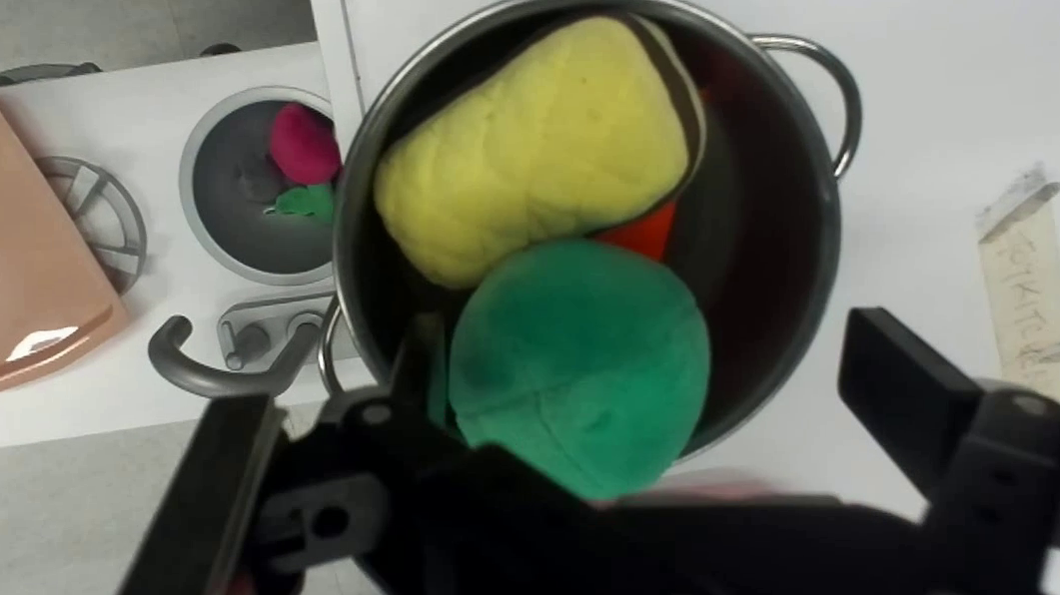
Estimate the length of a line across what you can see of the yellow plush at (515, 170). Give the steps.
Actual span: about 7.6 cm
Opposite edges: (396, 240), (665, 83)
Span in the image = sqrt((665 - 396)^2 + (240 - 83)^2) = 311 px
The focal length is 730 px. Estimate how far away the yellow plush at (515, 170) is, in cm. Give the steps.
Depth = focal length * actual span / span in the image = 730 * 7.6 / 311 = 17.8 cm
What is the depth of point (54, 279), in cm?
58.0
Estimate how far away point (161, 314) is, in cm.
61.1
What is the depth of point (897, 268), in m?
0.24
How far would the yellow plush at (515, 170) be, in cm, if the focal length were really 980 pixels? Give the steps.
Depth = focal length * actual span / span in the image = 980 * 7.6 / 311 = 23.9 cm
